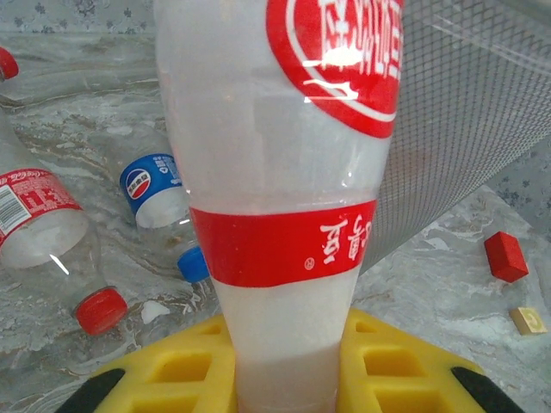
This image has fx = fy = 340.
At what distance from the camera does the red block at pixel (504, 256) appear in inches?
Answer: roughly 17.3 inches
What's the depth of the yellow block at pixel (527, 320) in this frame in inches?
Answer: roughly 15.7 inches
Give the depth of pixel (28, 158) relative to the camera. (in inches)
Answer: roughly 10.4 inches
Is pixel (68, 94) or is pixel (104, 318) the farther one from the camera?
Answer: pixel (68, 94)
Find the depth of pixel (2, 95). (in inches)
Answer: roughly 14.2 inches
